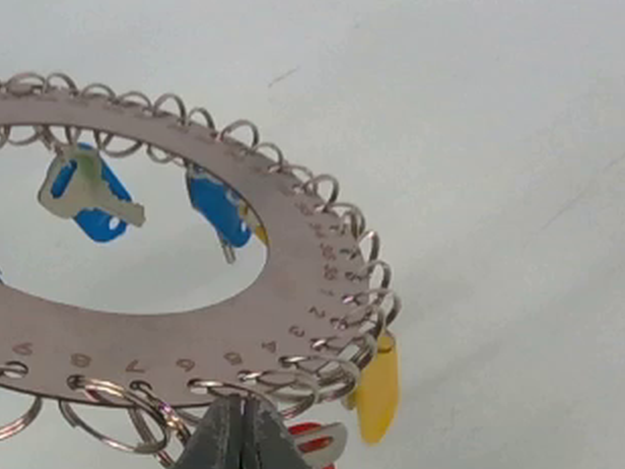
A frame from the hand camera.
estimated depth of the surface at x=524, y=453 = 15 inches
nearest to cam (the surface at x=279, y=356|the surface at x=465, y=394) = the surface at x=279, y=356
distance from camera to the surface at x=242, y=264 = 18 inches
